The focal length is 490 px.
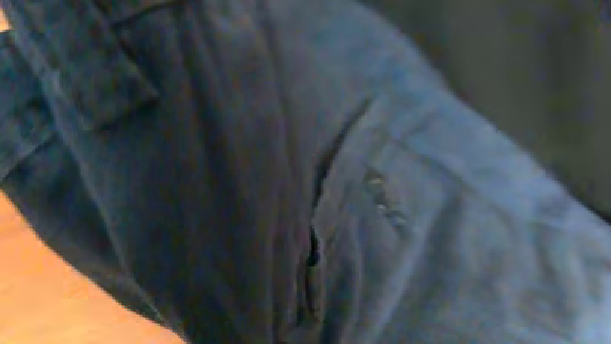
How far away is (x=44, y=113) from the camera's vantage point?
203 millimetres

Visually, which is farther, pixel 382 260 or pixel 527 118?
pixel 527 118

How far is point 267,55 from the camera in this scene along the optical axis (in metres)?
0.269

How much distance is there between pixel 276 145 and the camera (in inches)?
9.96

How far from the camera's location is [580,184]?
0.320 metres

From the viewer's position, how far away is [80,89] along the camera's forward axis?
207 millimetres

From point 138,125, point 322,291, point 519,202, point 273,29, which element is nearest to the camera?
point 138,125

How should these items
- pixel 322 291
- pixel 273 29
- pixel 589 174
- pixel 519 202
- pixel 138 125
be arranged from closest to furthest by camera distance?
pixel 138 125 → pixel 322 291 → pixel 273 29 → pixel 519 202 → pixel 589 174

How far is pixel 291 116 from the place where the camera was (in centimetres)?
26.5

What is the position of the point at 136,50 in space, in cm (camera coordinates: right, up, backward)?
(-8.1, 5.8, -22.9)

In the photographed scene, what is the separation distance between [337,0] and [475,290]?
0.185 m

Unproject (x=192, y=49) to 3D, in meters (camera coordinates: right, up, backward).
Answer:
(-0.057, 0.061, -0.244)

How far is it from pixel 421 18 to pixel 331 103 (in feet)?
0.285

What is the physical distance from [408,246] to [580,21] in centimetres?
18.7

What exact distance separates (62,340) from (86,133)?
12.8 centimetres

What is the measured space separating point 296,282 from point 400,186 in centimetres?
8.3

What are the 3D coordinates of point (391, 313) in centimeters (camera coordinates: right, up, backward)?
(4.5, -7.5, -26.0)

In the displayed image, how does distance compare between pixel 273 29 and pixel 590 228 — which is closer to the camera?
pixel 273 29

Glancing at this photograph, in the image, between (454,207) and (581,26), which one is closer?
(454,207)

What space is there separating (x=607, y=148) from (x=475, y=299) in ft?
0.440

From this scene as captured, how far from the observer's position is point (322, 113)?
0.898 ft

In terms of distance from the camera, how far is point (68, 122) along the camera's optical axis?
0.666 feet

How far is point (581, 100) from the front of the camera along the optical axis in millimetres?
326
